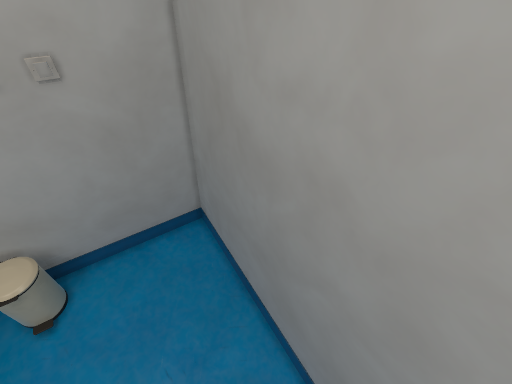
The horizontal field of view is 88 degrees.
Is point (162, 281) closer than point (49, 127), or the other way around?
point (49, 127)

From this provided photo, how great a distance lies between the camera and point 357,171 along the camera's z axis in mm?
581

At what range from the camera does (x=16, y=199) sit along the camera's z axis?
1275 mm

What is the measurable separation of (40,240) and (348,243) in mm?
1658

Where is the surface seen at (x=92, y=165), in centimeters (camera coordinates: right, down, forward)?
(-85.2, -13.8, 137.4)

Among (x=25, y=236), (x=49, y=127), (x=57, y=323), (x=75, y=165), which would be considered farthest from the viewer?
(x=57, y=323)

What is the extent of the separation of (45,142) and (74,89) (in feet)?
0.933

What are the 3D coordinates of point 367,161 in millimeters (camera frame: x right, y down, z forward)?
(232, -64, 549)

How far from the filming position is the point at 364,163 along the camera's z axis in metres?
0.557

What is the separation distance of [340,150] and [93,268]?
184.1cm

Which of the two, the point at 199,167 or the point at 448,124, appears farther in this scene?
the point at 199,167

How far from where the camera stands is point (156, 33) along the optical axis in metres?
1.160

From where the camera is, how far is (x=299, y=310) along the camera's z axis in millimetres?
1129

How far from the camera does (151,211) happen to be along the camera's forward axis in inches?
70.75

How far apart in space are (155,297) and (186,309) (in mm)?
217

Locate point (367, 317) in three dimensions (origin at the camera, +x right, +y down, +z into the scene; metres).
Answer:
(0.312, 0.352, 0.738)

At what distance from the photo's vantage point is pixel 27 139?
114.5cm

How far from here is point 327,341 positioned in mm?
1005

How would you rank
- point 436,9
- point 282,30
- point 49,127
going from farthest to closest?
point 49,127 → point 282,30 → point 436,9

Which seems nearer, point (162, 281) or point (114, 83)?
point (114, 83)

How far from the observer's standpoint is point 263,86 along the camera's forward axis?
0.770 metres

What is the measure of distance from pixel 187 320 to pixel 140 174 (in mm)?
914

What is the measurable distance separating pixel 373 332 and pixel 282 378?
2.965ft
